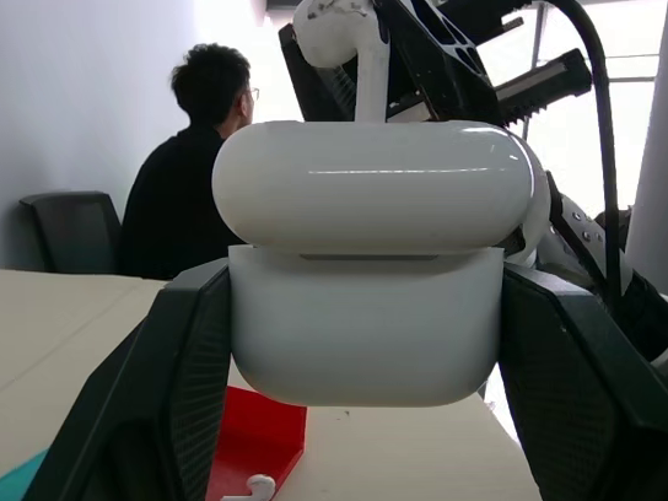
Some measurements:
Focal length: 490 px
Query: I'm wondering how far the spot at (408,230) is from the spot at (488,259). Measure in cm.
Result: 1.8 cm
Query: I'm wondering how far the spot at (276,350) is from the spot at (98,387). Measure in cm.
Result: 3.1 cm
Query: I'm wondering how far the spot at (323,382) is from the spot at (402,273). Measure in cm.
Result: 2.4 cm
